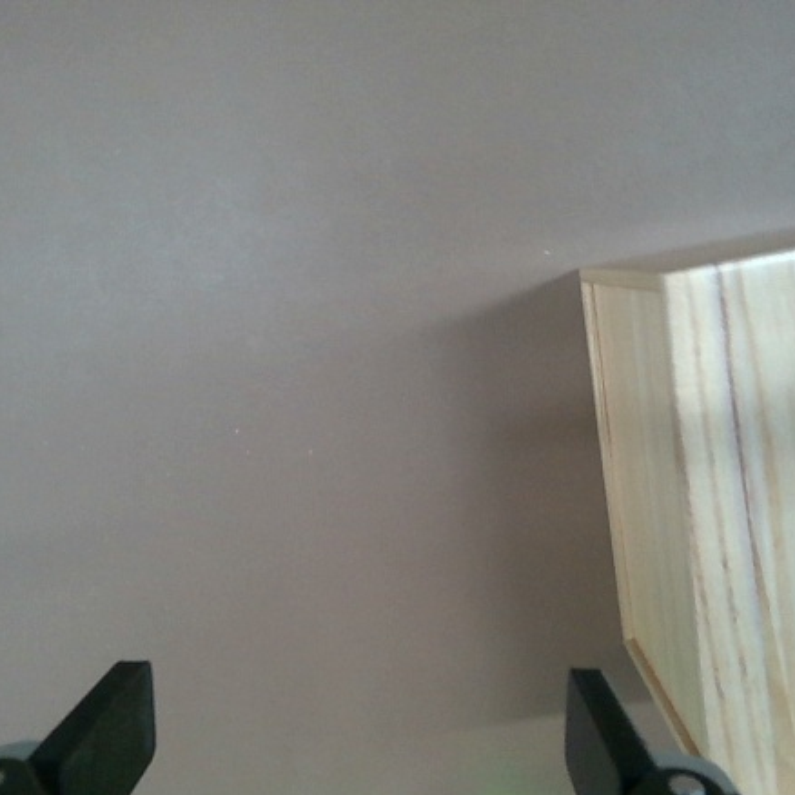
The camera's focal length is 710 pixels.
The sideways correction needed to align the end effector with the wooden box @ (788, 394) is 22.0 cm to the right.
In image space, the end effector points at the wooden box after moving up.
The remaining forward travel before the fingers are even with the wooden box is 22.7 cm.
